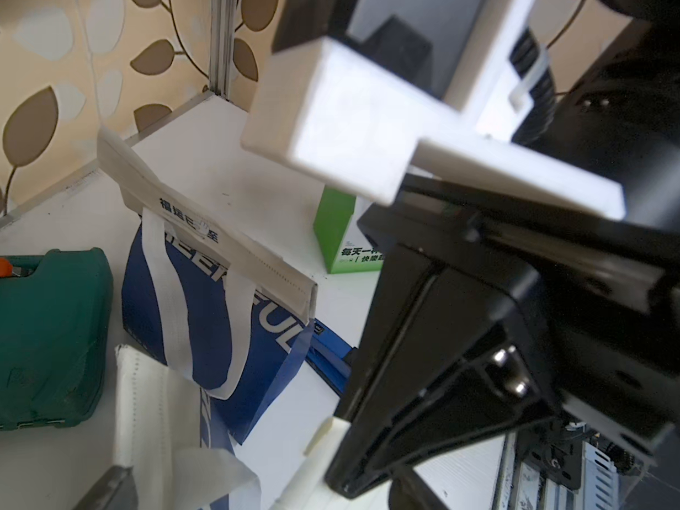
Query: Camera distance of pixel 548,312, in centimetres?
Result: 12 cm
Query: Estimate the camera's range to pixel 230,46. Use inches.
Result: 30 in
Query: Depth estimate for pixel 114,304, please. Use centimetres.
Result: 42 cm
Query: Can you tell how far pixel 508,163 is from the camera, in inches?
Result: 4 in
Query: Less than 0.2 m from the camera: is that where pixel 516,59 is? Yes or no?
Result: yes
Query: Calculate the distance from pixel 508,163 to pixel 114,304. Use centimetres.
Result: 47 cm
